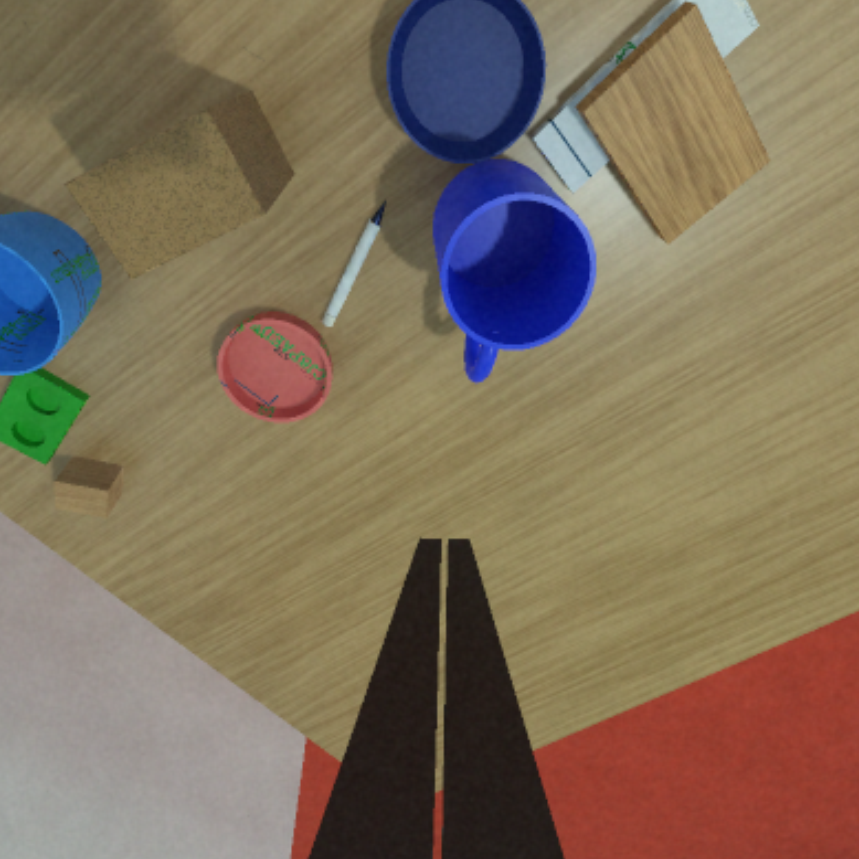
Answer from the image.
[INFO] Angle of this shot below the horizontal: 60 deg
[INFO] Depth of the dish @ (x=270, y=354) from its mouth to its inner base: 14 mm
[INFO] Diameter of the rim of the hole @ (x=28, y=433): 21 mm
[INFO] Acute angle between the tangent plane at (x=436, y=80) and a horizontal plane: 0 deg
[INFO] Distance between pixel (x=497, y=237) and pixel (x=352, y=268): 91 mm
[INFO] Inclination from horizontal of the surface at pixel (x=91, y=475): 89 deg
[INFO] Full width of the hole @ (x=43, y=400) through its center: 21 mm
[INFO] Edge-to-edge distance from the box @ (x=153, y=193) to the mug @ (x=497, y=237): 83 mm
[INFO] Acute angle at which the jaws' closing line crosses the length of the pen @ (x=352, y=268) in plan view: 62 deg
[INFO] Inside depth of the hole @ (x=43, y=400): 5 mm
